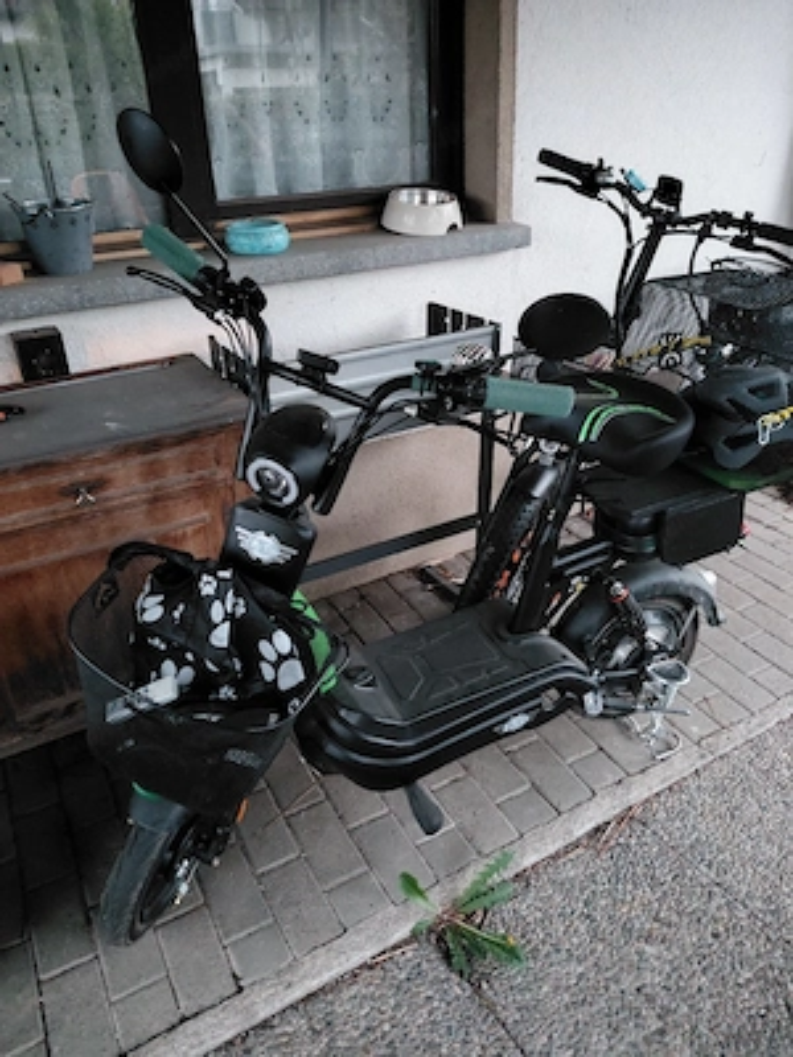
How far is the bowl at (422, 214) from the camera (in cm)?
203.5
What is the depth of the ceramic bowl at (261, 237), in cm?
181.8
